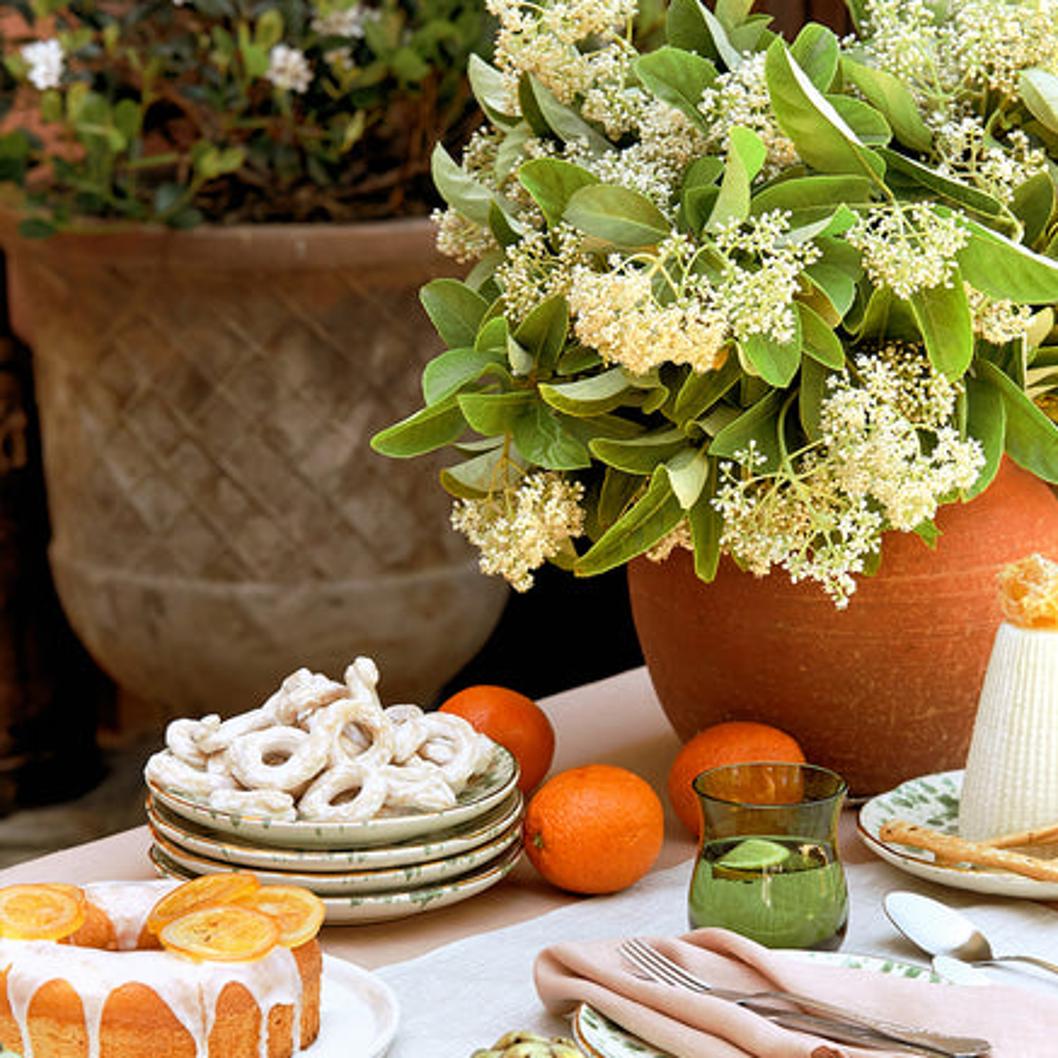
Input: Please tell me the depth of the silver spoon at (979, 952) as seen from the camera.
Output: approx. 1532 mm
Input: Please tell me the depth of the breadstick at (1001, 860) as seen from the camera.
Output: approx. 1603 mm
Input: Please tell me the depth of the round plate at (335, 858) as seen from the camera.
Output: approx. 1563 mm
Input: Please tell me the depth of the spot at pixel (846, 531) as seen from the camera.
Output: approx. 1622 mm
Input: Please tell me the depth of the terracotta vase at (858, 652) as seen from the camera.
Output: approx. 1737 mm
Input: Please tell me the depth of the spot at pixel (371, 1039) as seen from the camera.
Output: approx. 1428 mm
